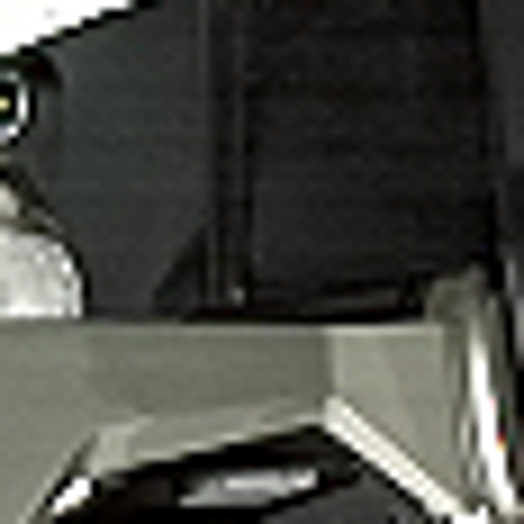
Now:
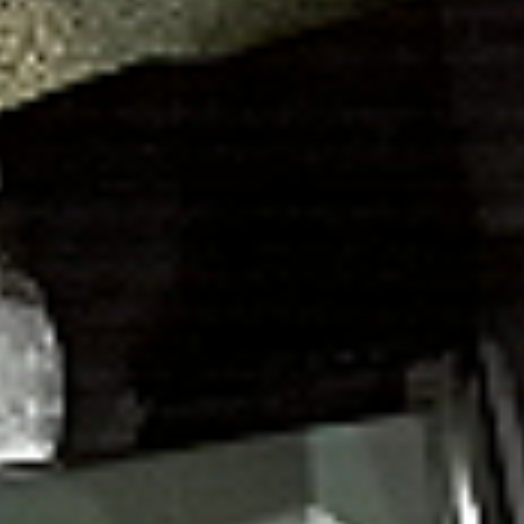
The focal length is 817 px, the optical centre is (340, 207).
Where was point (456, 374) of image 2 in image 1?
[476, 292]
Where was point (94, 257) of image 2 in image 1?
[125, 182]
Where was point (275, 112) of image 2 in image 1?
[303, 38]
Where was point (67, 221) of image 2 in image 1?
[99, 147]
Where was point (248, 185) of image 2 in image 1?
[275, 110]
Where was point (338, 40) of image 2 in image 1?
out of view
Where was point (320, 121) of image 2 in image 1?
[348, 46]
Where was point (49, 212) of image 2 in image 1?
[81, 138]
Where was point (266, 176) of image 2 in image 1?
[293, 101]
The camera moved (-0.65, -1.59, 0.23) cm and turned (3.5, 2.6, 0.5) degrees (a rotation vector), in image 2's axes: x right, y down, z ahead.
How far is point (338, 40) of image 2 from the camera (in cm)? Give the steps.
Match in image 1: out of view, so can't triangulate
Estimated depth ≈ 52.6 cm
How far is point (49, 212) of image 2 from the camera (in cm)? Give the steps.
Match in image 1: (81, 138)
Lens distortion: small
With the camera's turn undone = (81, 138) rotated by (-3.5, -2.6, -0.5) degrees = (40, 190)
Shift in y = 190 - 212 = -22 px
Pixels from centre = 190 - 207 = -17 px
Depth = (focal length * move down - pixels from centre * move ahead) / shift = (817 * (-1.59) - (-17) * 0.23) / (-22) = (-1299.03 - (-3.91)) / (-22) = -1295.12 / (-22) = 58.9 cm
